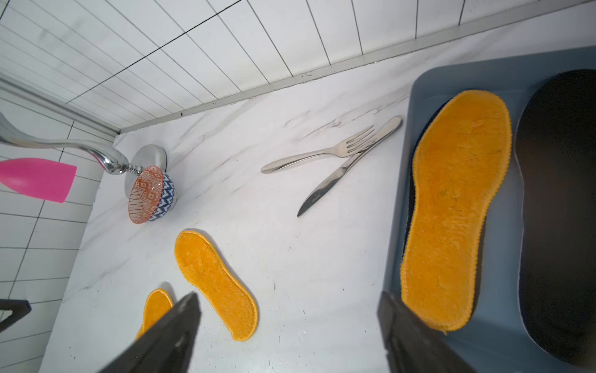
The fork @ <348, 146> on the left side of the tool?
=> No
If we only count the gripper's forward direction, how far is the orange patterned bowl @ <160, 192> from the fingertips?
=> 29.9 cm
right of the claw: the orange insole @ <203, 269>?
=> No
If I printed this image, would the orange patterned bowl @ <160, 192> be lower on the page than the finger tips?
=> No
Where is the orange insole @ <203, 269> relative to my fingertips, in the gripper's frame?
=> 15.5 cm to the left, then 20.1 cm down, then 20.6 cm forward
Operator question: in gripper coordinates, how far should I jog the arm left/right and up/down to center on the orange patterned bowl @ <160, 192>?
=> 25.9 cm to the left, then 10.5 cm down
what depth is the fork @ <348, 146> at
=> 30.6 cm
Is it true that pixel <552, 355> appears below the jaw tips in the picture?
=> Yes
